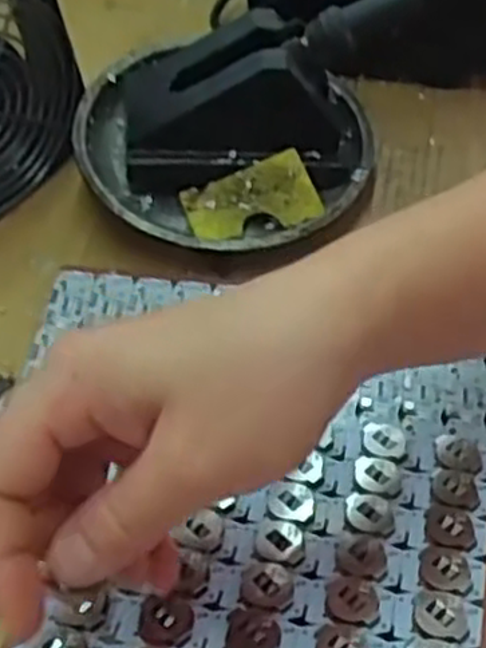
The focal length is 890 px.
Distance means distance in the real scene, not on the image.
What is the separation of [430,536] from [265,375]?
11.9 centimetres

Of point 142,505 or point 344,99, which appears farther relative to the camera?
point 344,99

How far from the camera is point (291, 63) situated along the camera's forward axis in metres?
0.412

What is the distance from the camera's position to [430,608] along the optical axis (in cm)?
29.9

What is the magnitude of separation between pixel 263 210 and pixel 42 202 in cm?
11.0

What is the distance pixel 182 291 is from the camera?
1.367 ft

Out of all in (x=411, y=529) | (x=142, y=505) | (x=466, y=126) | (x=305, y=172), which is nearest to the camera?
(x=142, y=505)

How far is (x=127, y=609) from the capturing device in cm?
30.8

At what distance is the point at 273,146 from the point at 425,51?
0.100m

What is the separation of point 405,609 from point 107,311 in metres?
0.191

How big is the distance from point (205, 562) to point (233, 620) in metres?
0.024

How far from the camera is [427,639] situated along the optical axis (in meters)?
0.290

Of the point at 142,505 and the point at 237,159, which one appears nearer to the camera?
the point at 142,505

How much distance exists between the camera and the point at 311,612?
0.305m

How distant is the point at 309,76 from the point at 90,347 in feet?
0.750

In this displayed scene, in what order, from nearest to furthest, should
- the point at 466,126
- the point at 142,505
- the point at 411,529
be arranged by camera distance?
the point at 142,505 → the point at 411,529 → the point at 466,126

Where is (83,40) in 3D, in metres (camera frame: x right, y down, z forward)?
(-0.092, -0.166, 0.537)

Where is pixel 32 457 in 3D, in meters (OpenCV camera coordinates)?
(-0.055, 0.036, 0.249)

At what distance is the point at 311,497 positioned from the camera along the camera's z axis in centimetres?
33.8

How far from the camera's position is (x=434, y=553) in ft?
1.031

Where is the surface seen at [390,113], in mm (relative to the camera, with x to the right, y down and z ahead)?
(82, -117, 484)

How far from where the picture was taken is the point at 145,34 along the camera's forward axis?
54.6 centimetres
